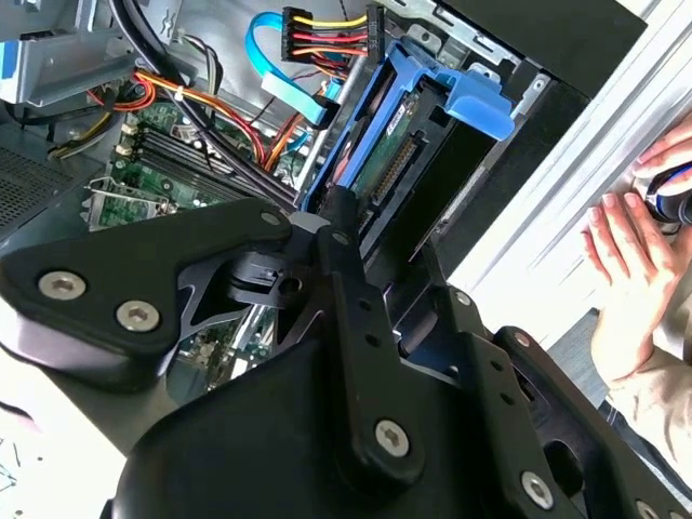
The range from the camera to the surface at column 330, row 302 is 9.0 cm.
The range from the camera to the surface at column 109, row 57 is 29.6 cm.
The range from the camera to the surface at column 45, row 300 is 6.2 cm.
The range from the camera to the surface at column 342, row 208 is 13.8 cm.
